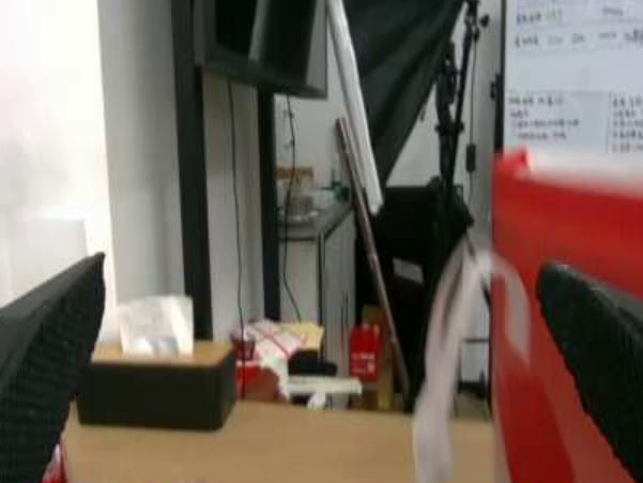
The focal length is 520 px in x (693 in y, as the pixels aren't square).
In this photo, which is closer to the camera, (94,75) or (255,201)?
(94,75)

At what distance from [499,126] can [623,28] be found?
1.868 feet

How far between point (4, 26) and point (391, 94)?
835mm

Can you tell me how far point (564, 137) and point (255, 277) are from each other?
1.64 meters

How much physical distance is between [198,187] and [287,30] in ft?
1.25

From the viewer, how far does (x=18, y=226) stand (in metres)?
0.81

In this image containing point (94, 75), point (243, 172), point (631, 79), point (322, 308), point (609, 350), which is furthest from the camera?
point (631, 79)

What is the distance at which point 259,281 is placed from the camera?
4.923 ft

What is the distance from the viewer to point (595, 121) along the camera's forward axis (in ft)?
7.80

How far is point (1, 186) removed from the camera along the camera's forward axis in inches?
33.63

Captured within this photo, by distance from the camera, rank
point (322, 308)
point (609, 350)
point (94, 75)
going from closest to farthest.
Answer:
1. point (609, 350)
2. point (94, 75)
3. point (322, 308)

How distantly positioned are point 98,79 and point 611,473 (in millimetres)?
803

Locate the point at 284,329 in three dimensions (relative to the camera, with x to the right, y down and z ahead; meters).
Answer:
(-0.103, 0.179, 1.398)

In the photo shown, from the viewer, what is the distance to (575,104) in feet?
7.81

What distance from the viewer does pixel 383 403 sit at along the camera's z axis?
102.16 inches

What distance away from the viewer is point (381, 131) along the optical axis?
127.8 centimetres

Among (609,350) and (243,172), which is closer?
(609,350)

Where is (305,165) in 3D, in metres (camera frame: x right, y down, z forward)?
(-0.090, -0.298, 2.753)

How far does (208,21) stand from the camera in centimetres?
76.7

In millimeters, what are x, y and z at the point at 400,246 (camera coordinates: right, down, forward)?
(399, 23, 2712)

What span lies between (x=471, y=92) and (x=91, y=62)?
6.662 ft

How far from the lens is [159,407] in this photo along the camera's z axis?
2.412 ft

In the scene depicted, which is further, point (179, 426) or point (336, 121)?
point (336, 121)
